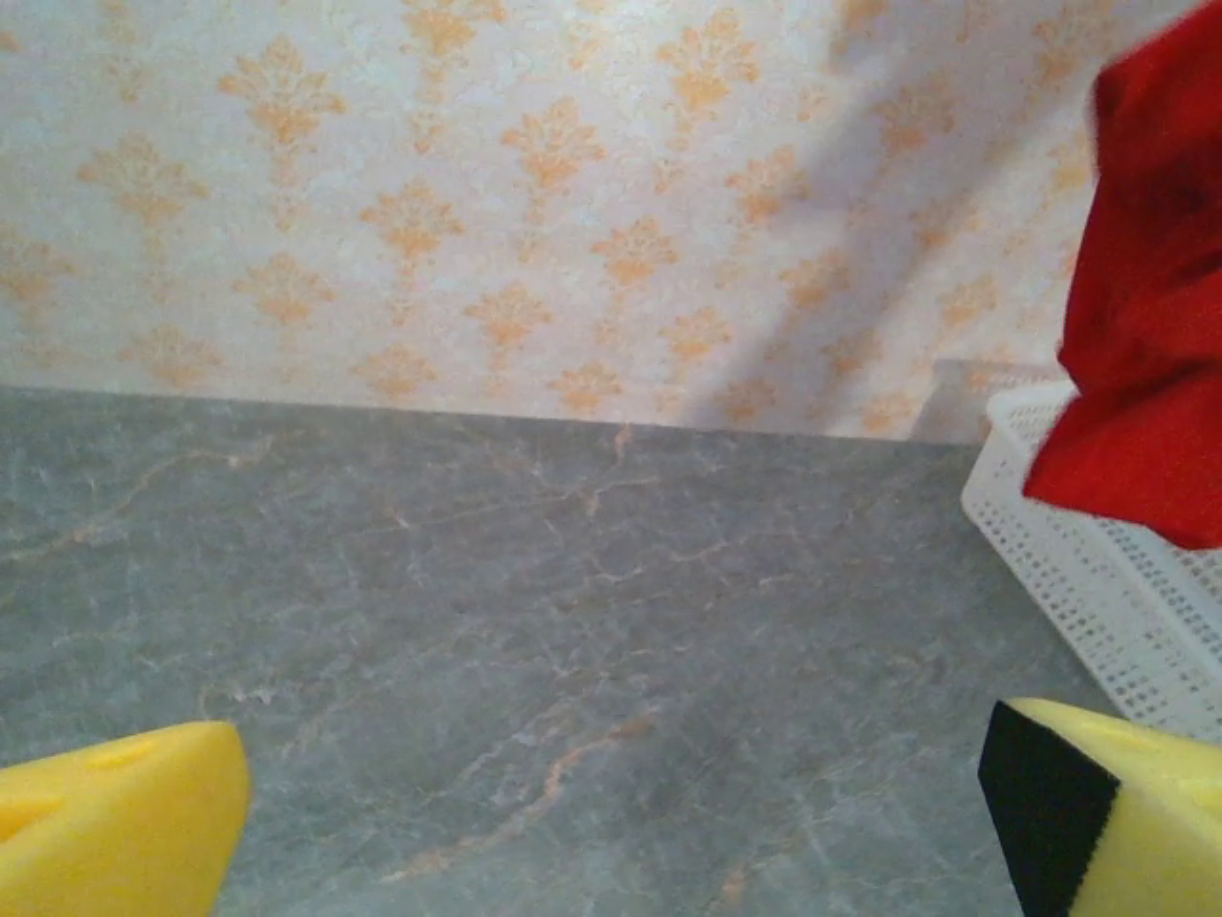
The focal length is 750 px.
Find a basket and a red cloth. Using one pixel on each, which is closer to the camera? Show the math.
Basket: at (1131, 600), depth ≈ 53.2 cm
Red cloth: at (1131, 453), depth ≈ 33.9 cm
Compare the depths: 33.9 < 53.2
Closer to the camera: red cloth
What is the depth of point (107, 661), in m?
0.39
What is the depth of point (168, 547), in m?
0.44
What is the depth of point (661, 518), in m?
0.57
